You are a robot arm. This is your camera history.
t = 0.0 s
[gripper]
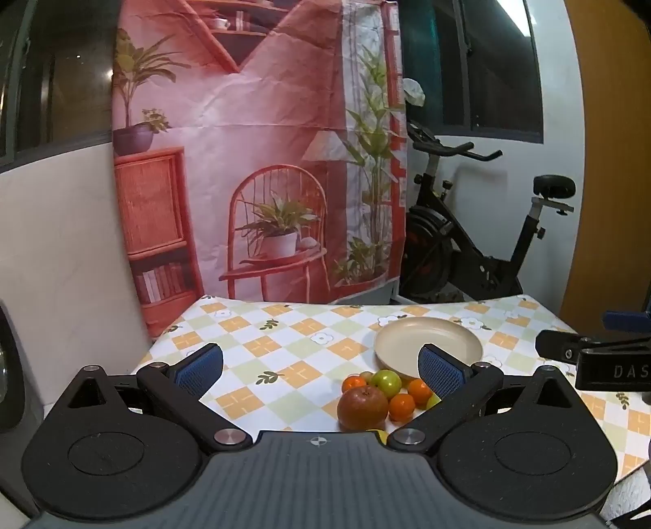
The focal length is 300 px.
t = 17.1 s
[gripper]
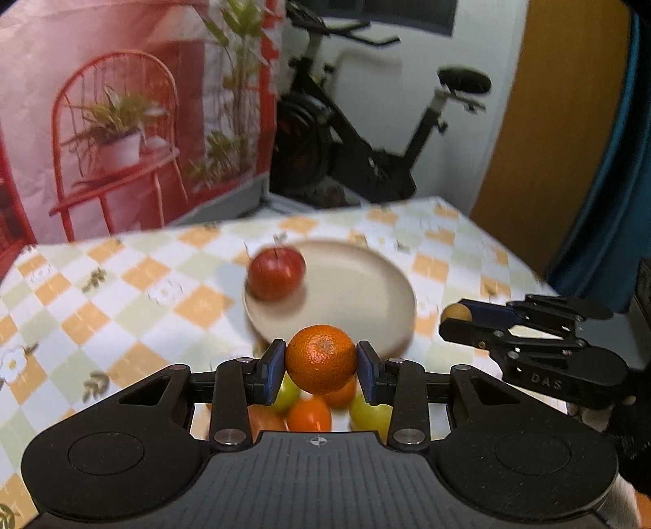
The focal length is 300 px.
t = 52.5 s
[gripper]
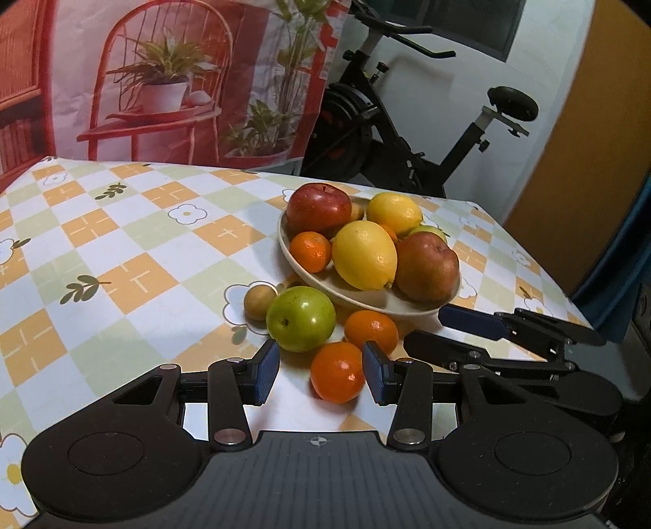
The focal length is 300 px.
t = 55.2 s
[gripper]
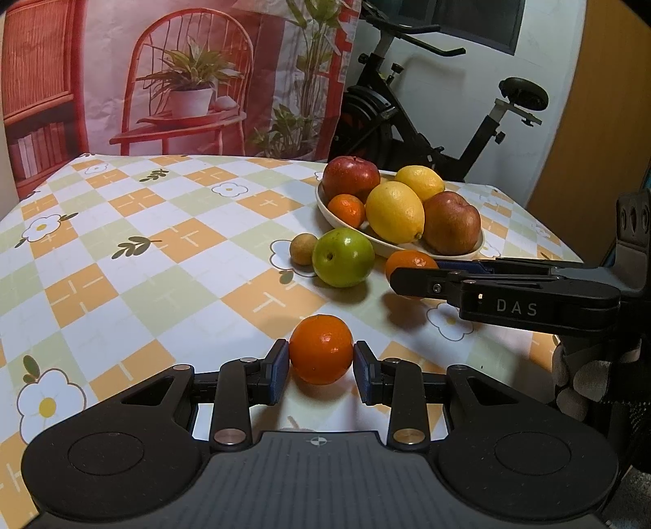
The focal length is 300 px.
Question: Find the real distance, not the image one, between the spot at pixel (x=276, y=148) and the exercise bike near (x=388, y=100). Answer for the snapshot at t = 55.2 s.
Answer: 556mm

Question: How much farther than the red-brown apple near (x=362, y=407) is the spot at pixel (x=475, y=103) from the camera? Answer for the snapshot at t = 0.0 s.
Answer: 1063mm

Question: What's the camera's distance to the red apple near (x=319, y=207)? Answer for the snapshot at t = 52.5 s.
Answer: 269mm

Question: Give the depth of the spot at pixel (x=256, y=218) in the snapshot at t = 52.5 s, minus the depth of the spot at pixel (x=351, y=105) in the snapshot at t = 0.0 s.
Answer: -780mm

